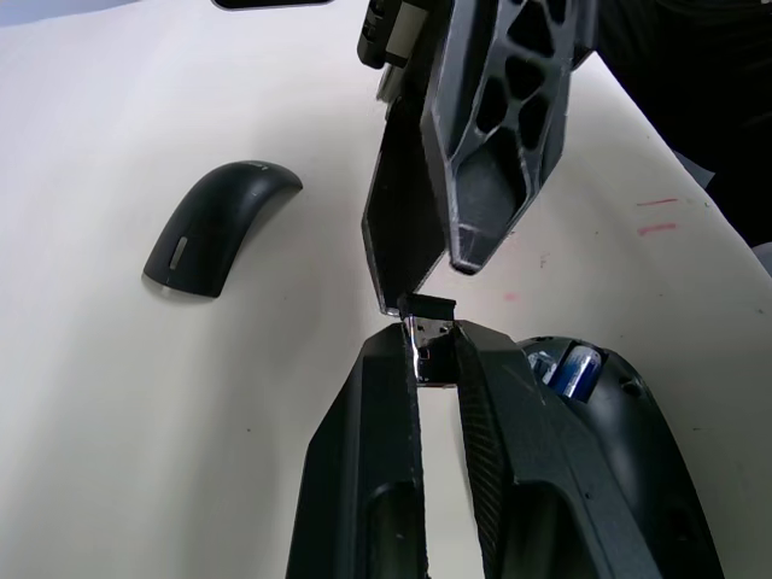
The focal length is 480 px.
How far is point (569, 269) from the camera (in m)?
0.243
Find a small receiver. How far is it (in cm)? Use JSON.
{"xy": [431, 348], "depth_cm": 9.6}
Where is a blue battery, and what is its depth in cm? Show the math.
Pixel: (569, 369)
Opposite edges: (562, 362), (596, 380)
Size in pixels = sqrt((596 - 562)^2 + (380 - 362)^2) = 38 px
True size ≈ 1.4 cm
Distance = focal length * true size / size in pixels = 480 * 1.4 / 38 = 17.7 cm
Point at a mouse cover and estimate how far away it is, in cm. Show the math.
Pixel: (221, 223)
Opposite edges: (169, 287), (266, 163)
Size in pixels = sqrt((266 - 169)^2 + (287 - 163)^2) = 157 px
True size ≈ 9.6 cm
Distance = focal length * true size / size in pixels = 480 * 9.6 / 157 = 29.4 cm
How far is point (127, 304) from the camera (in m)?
0.284
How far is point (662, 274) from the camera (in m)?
0.233
